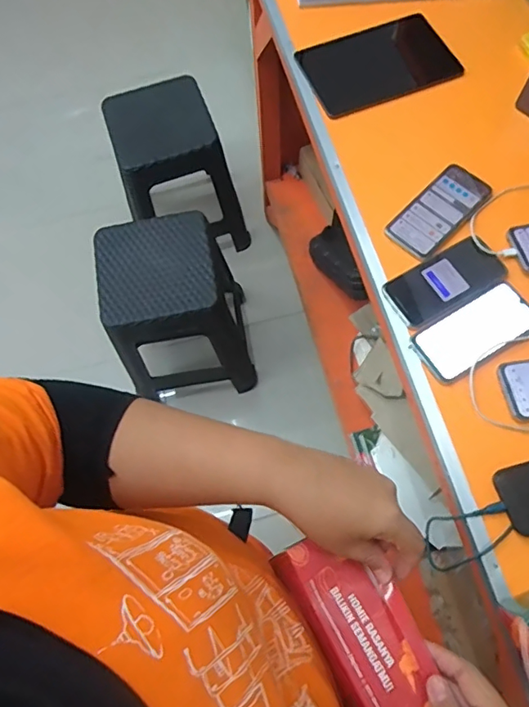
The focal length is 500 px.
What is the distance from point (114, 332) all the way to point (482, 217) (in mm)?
777

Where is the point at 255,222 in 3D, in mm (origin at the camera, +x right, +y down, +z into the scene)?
(-32, -463, 1767)

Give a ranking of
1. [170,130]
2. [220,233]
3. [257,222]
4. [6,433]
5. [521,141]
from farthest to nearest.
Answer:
[257,222] > [220,233] > [170,130] > [521,141] > [6,433]

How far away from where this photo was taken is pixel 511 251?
718 millimetres

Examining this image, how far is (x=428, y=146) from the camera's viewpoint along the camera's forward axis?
2.941 feet

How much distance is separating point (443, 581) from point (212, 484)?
0.906 meters

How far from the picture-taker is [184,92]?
1344mm

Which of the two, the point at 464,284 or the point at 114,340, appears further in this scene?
the point at 114,340

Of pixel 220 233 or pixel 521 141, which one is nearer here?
pixel 521 141

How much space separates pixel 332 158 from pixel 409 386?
392mm

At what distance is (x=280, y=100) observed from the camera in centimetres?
135.9

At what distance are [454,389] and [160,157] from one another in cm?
103.4

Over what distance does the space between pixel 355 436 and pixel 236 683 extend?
0.996 meters

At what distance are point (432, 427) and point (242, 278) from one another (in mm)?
1300

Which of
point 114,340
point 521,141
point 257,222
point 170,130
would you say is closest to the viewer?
point 521,141

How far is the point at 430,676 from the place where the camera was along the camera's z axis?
0.390 meters

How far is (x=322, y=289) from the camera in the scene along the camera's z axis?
4.657ft

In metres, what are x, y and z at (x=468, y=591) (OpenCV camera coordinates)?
(0.427, 0.496, 1.044)

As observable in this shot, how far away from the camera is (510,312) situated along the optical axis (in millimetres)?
686

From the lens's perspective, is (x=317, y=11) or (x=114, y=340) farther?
(x=114, y=340)

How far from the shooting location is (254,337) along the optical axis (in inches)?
64.22

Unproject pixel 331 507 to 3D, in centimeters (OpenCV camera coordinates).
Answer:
(5.2, 11.9, 38.6)

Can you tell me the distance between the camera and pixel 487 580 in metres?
0.588
